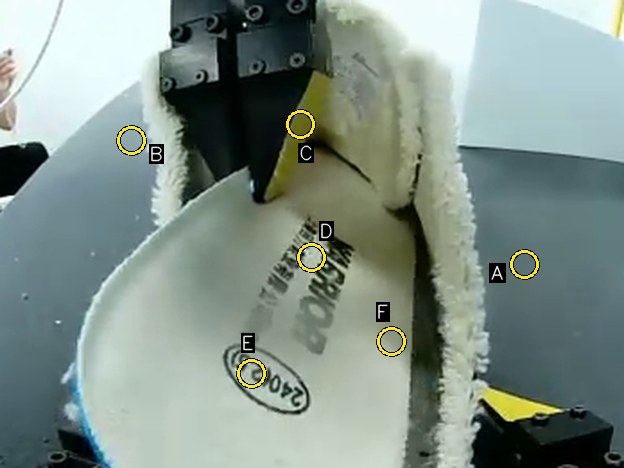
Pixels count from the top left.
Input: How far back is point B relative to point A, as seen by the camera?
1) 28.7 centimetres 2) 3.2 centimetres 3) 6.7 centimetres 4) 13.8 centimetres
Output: 4
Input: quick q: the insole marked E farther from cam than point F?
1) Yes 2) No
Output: 2
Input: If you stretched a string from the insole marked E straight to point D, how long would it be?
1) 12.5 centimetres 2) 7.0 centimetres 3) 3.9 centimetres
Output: 3
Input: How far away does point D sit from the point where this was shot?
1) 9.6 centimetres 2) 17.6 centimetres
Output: 1
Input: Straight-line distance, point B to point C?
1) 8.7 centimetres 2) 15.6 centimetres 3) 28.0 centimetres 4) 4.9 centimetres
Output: 3
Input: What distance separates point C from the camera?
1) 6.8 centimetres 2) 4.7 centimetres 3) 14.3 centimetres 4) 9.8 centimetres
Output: 4
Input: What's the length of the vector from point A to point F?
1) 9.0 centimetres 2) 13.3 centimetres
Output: 2
